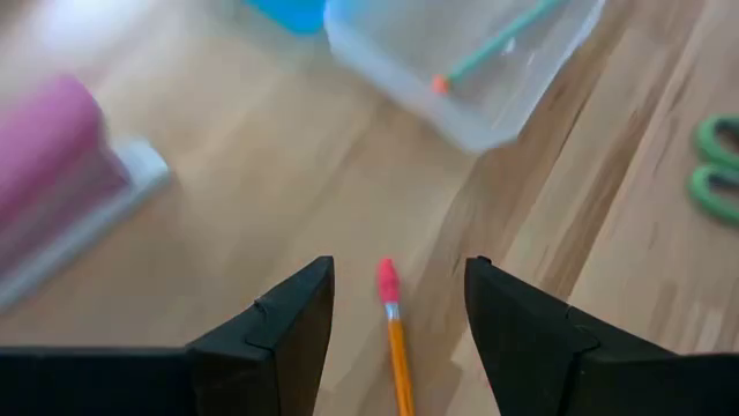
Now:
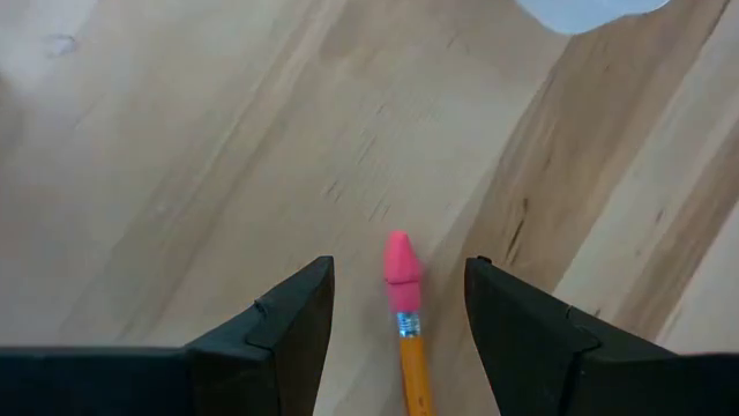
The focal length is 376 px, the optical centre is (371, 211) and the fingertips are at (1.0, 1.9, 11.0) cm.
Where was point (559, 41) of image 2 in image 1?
[470, 160]
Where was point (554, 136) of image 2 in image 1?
[474, 211]
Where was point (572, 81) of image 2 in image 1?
[480, 181]
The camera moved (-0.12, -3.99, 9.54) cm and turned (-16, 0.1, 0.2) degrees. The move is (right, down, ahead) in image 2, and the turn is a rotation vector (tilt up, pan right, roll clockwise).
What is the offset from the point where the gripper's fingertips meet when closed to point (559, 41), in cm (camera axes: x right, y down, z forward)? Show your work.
Match in image 1: (470, 160)
Lens distortion: small
With the camera's turn undone = (470, 160) rotated by (16, -0.1, -0.2) degrees = (477, 45)
Disparity in x = 477 − 559 = -82 px
Pixels from centre = 477 − 371 = 106 px
Depth = (focal length × move right − pixels from centre × move ahead) / disparity = (376 × (-0.12) − 106 × 9.54) / (-82) = (-45.12 − 1011.24) / (-82) = -1056.36 / (-82) = 12.9 cm
Right of the camera = (x − centre x) × depth / focal length = (559 − 371) × 12.9 / 376 = 6.5 cm
Down from the camera = (y − centre y) × depth / focal length = (41 − 211) × 12.9 / 376 = -5.8 cm
Offset = (right, down, depth) − fingertips = (6.5, -5.8, 12.9) − (1.0, 1.9, 11.0) = (5.5, -7.7, 1.9) cm
Between the fingers? no
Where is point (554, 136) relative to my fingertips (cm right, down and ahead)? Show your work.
Match in image 1: (474, 211)
Lens distortion: small
With the camera's turn undone = (474, 211) rotated by (16, -0.1, -0.2) degrees = (477, 103)
Disparity in x = 477 − 554 = -77 px
Pixels from centre = 477 − 371 = 106 px
Depth = (focal length × move right − pixels from centre × move ahead) / disparity = (376 × (-0.12) − 106 × 9.54) / (-77) = (-45.12 − 1011.24) / (-77) = -1056.36 / (-77) = 13.7 cm
Right of the camera = (x − centre x) × depth / focal length = (554 − 371) × 13.7 / 376 = 6.7 cm
Down from the camera = (y − centre y) × depth / focal length = (136 − 211) × 13.7 / 376 = -2.7 cm
Offset = (right, down, depth) − fingertips = (6.7, -2.7, 13.7) − (1.0, 1.9, 11.0) = (5.7, -4.6, 2.7) cm
Between the fingers? no
